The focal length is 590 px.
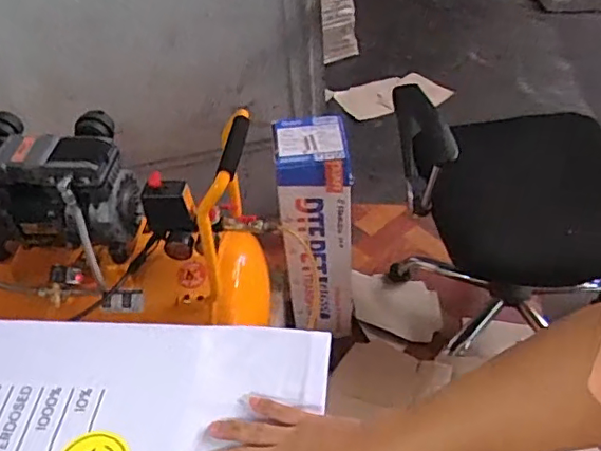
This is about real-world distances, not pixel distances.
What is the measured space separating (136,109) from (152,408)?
1036 millimetres

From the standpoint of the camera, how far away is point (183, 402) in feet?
1.874

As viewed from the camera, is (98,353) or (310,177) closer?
(98,353)

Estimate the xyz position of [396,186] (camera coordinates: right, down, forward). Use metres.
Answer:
(0.362, -0.147, 2.202)

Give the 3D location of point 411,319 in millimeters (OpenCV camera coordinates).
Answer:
(327, 276, 1728)

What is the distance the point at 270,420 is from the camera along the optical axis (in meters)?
0.540

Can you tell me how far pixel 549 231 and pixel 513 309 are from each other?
0.476 m

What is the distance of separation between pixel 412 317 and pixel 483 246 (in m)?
0.516

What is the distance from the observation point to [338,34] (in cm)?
281.1

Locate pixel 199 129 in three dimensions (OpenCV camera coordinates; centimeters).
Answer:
(-26.0, -24.8, 153.0)

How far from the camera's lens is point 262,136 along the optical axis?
61.75 inches

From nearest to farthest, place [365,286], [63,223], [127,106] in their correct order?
1. [63,223]
2. [127,106]
3. [365,286]

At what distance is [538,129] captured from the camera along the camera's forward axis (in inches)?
55.81

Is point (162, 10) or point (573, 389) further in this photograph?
point (162, 10)

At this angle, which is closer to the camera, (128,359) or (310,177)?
(128,359)

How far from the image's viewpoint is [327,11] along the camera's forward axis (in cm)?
268.8

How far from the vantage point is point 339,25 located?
278.5 centimetres

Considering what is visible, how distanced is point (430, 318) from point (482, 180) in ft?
1.825

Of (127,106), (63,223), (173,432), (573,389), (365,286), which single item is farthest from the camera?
(365,286)

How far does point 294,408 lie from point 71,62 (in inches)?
43.12

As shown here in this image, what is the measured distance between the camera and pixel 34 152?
97.6 centimetres

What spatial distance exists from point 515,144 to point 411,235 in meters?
0.642

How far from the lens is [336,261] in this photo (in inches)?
56.30
